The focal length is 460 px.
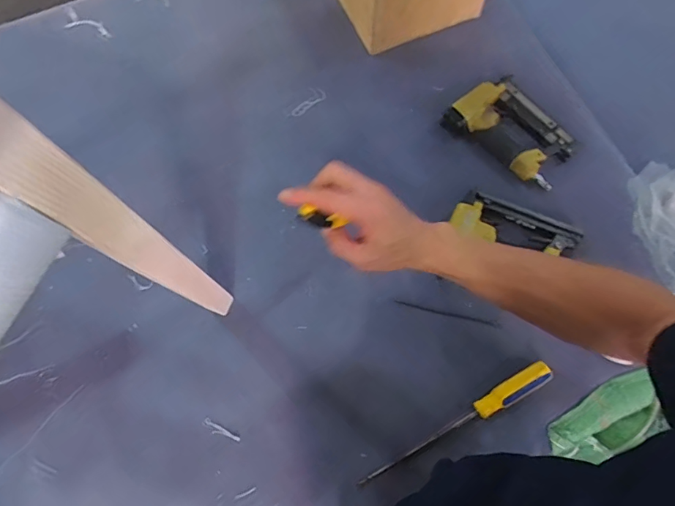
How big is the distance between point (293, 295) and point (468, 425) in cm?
30.9

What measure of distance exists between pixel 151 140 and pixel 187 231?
0.177 metres

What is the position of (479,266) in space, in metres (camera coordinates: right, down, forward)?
(0.139, 0.014, 0.445)

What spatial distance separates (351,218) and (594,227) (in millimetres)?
464

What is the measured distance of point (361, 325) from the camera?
2.219 feet

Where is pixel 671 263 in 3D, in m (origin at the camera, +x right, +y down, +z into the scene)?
(0.501, 0.017, 0.683)

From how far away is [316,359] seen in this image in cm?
65.4

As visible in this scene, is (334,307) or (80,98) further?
(80,98)

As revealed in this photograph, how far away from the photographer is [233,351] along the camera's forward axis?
661 millimetres

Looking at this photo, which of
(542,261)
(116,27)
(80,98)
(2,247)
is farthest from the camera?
(116,27)

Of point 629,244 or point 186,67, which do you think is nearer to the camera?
point 629,244

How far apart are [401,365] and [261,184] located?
0.360 metres

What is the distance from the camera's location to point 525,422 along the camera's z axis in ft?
2.043

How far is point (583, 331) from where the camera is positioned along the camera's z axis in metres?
0.431

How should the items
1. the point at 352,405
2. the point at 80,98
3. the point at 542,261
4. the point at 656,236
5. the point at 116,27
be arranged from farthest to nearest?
the point at 116,27 → the point at 80,98 → the point at 656,236 → the point at 352,405 → the point at 542,261

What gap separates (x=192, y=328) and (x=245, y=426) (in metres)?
0.162

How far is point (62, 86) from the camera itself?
771 mm

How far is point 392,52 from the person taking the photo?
817 mm

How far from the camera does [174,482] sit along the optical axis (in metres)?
0.607

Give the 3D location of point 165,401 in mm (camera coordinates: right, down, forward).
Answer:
(-246, 213, 648)

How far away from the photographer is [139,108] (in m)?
0.786

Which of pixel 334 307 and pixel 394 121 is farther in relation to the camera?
pixel 394 121

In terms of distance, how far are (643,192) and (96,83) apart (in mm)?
910
